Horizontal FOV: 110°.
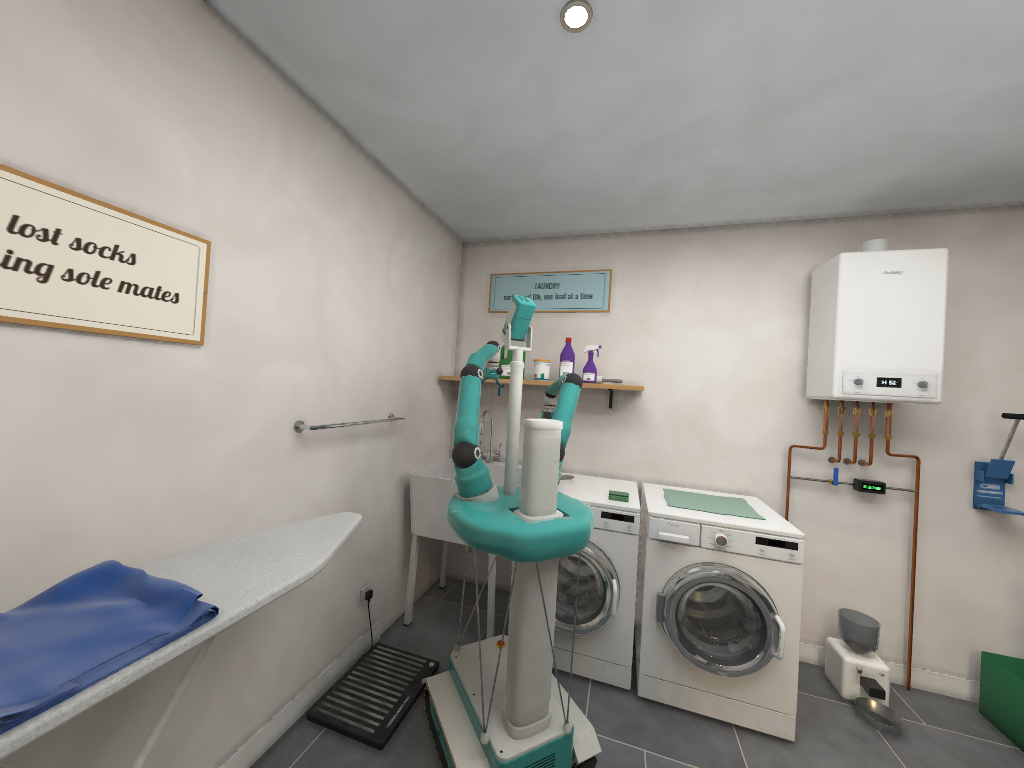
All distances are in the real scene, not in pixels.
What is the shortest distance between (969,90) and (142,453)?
266.4 centimetres

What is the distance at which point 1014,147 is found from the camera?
1.39 metres

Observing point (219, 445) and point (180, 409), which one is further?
point (219, 445)

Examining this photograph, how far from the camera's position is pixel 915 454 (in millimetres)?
1840

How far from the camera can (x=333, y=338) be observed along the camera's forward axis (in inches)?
60.25

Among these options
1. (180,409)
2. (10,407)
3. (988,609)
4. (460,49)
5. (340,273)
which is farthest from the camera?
(988,609)

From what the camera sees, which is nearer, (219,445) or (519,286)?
(219,445)

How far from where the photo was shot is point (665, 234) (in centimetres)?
222.4

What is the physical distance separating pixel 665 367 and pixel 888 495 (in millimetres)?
1255

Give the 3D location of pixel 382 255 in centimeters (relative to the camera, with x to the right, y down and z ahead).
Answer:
(-64.2, -63.7, 180.1)

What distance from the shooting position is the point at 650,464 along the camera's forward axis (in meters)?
2.21

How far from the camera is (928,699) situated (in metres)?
1.74

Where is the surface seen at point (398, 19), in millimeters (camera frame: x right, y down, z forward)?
(-324, -1041, 1037)

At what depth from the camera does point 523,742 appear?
1.18m

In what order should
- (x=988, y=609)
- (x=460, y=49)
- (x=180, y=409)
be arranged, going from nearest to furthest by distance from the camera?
(x=180, y=409), (x=460, y=49), (x=988, y=609)

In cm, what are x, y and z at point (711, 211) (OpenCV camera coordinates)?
(109.1, -94.3, 198.6)

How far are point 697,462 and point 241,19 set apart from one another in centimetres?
265.1

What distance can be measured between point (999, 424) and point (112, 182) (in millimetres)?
3479

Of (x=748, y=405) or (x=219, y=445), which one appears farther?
(x=748, y=405)

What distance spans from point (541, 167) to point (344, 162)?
0.86 m

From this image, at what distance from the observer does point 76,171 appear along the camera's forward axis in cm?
80.4

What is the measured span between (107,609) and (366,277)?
1.37 meters

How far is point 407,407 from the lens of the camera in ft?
6.82
